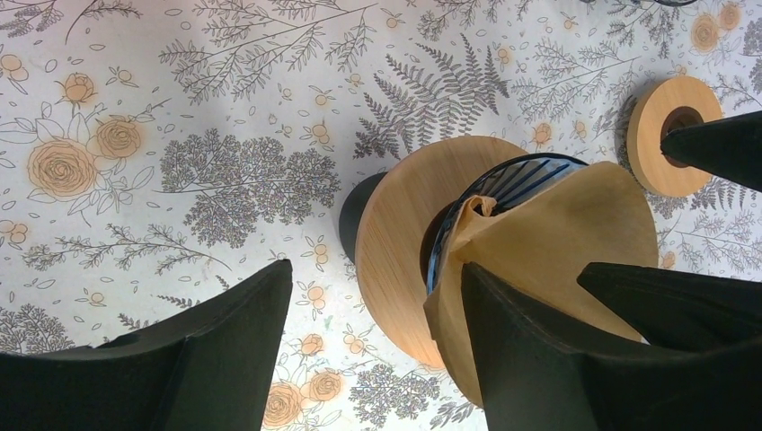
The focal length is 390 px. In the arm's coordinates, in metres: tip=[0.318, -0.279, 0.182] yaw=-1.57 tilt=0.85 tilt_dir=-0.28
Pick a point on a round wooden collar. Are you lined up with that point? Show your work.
Round wooden collar: at (429, 179)
Where the gripper would land if lowered straight down: (357, 255)
Gap right in the picture ≈ 0.034 m
Gap up in the picture ≈ 0.035 m
Picture right, in the arm's axes = (cos(yaw), sin(yaw)) = (cos(-1.57), sin(-1.57)) = (0.001, -1.000)
Picture up, in the arm's axes = (-sin(yaw), cos(yaw)) = (1.000, 0.001)
Move = gap right × picture right + gap up × picture up = 0.034 × (0.001, -1.000) + 0.035 × (1.000, 0.001) = (0.035, -0.034) m
New position = tip + move = (0.318, -0.279) + (0.035, -0.034) = (0.353, -0.313) m
Distance to move = √(0.035² + (-0.034)²) = 0.049 m
Lined up (within 0.02 m)? 0.049 ≥ 0.02, so no
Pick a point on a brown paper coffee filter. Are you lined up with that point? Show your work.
Brown paper coffee filter: at (583, 224)
Where the gripper would land if lowered straight down: (357, 255)
Gap right in the picture ≈ 0.066 m
Gap up in the picture ≈ 0.018 m
Picture right, in the arm's axes = (cos(yaw), sin(yaw)) = (cos(-1.57), sin(-1.57)) = (0.001, -1.000)
Picture up, in the arm's axes = (-sin(yaw), cos(yaw)) = (1.000, 0.001)
Move = gap right × picture right + gap up × picture up = 0.066 × (0.001, -1.000) + 0.018 × (1.000, 0.001) = (0.018, -0.066) m
New position = tip + move = (0.318, -0.279) + (0.018, -0.066) = (0.336, -0.345) m
Distance to move = √(0.018² + (-0.066)²) = 0.068 m
Lined up (within 0.02 m)? 0.068 ≥ 0.02, so no
